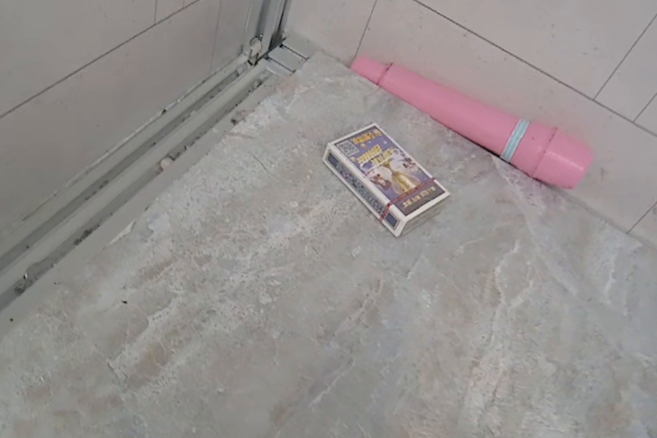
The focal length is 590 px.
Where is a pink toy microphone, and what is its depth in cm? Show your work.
Pixel: (533, 147)
Edge pixels: (355, 58), (585, 173)
Size in the image = sqrt((585 - 355)**2 + (173 - 58)**2) = 257 px
Actual size ~ 22.7 cm
Depth = focal length * actual size / size in the image = 590 * 22.7 / 257 = 52.1 cm
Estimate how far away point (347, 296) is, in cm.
39.0
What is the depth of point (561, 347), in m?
0.410
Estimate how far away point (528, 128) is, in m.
0.516
